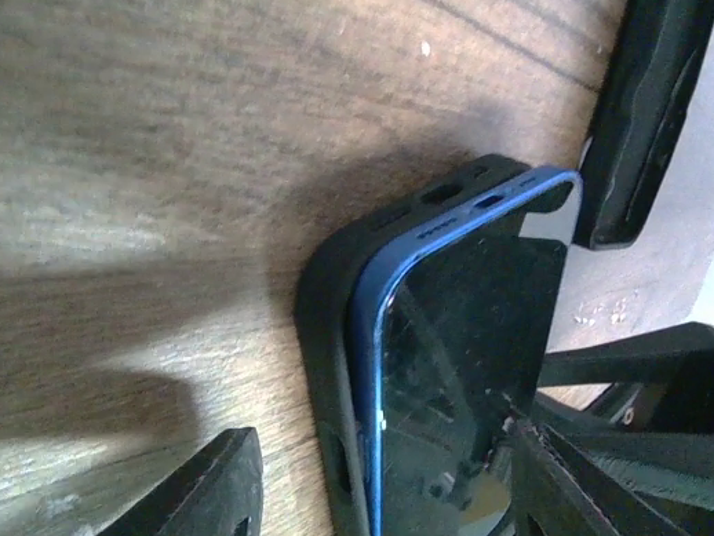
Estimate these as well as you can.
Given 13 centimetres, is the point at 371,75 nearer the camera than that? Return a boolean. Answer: true
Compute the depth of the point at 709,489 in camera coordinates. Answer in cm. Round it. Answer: Maybe 13 centimetres.
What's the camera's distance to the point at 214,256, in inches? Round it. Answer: Somewhere near 3 inches.
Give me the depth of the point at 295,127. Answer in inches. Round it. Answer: Looks like 4 inches.
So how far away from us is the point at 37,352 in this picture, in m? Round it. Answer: Looks like 0.07 metres.
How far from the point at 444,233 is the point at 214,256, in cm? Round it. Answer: Best guess: 4 centimetres.
